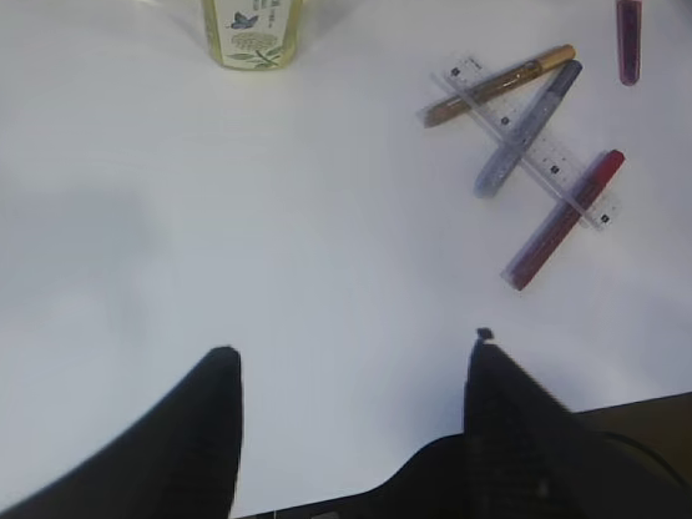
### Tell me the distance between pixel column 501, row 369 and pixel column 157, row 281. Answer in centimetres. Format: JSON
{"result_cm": 32.9}

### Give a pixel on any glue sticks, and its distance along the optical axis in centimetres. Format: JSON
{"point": [529, 136], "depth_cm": 44.8}

